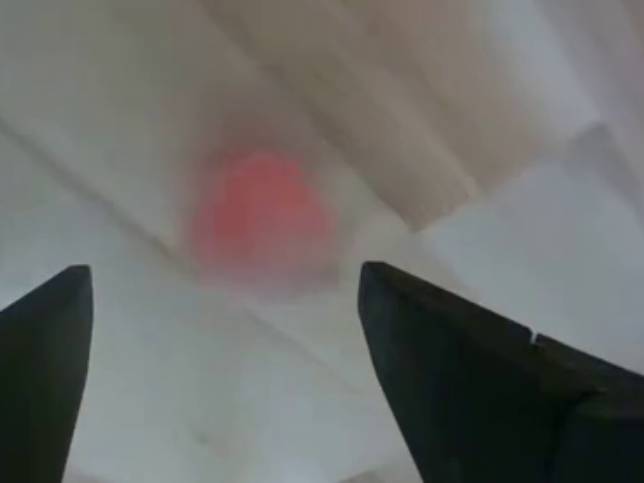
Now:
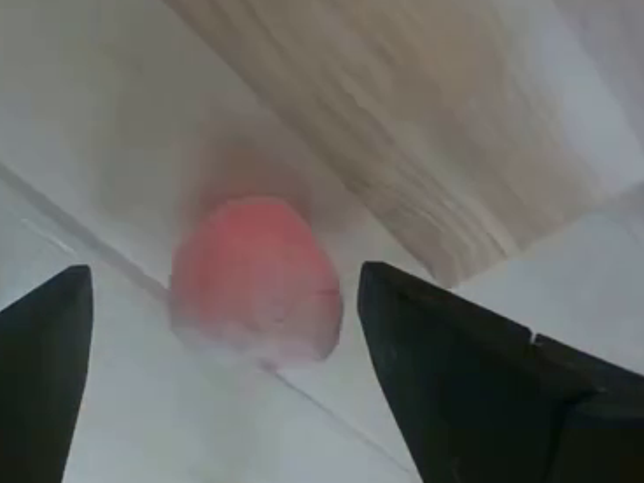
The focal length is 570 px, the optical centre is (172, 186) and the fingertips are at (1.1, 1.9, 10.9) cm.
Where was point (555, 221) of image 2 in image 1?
[513, 166]
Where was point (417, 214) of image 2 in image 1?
[388, 162]
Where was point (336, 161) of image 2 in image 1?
[318, 116]
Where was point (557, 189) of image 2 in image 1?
[514, 136]
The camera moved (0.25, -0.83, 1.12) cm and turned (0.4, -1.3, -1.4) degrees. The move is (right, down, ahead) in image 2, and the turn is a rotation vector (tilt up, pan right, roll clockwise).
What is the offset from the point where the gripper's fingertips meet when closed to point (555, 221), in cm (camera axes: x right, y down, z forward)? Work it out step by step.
Match in image 1: (513, 166)
Lens distortion: small
Without the rotation = (513, 166) rotated by (-0.4, 1.3, 1.4) degrees = (531, 178)
Shift in y = 178 - 221 = -43 px
Pixels from centre = 178 - 186 = -8 px
Depth = (focal length · move down - pixels from centre · move ahead) / shift = (570 · (-0.83) - (-8) · 1.12) / (-43) = (-473.1 - (-8.96)) / (-43) = -464.14 / (-43) = 10.8 cm
Right of the camera = (x - centre x) · depth / focal length = (555 - 172) · 10.8 / 570 = 7.3 cm
Down from the camera = (y - centre y) · depth / focal length = (221 - 186) · 10.8 / 570 = 0.7 cm
Offset = (right, down, depth) - fingertips = (7.3, 0.7, 10.8) - (1.1, 1.9, 10.9) = (6.2, -1.2, -0.1) cm
Would closing now pinch that exact spot? no
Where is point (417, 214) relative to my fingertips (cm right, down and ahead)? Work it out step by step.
Match in image 1: (388, 162)
Lens distortion: small
Without the rotation = (388, 162) rotated by (-0.4, 1.3, 1.4) degrees = (403, 171)
Shift in y = 171 - 214 = -43 px
Pixels from centre = 171 - 186 = -15 px
Depth = (focal length · move down - pixels from centre · move ahead) / shift = (570 · (-0.83) - (-15) · 1.12) / (-43) = (-473.1 - (-16.8)) / (-43) = -456.3 / (-43) = 10.6 cm
Right of the camera = (x - centre x) · depth / focal length = (417 - 172) · 10.6 / 570 = 4.6 cm
Down from the camera = (y - centre y) · depth / focal length = (214 - 186) · 10.6 / 570 = 0.5 cm
Offset = (right, down, depth) - fingertips = (4.6, 0.5, 10.6) - (1.1, 1.9, 10.9) = (3.5, -1.4, -0.3) cm
Would closing now pinch that exact spot? maybe
